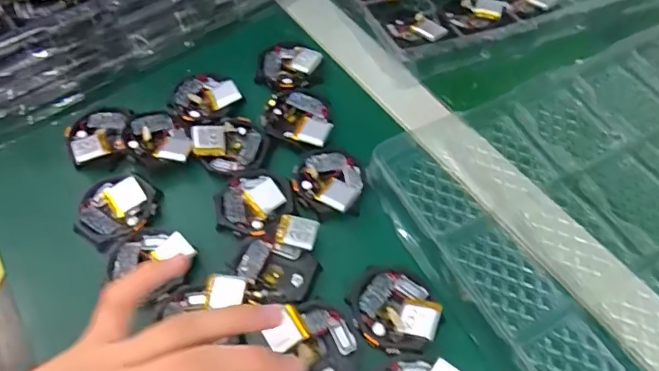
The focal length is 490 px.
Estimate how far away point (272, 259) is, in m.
0.298
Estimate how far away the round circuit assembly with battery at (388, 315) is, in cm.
28.9
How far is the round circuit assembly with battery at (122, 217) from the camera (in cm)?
33.2
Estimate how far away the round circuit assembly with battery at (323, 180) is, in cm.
33.4
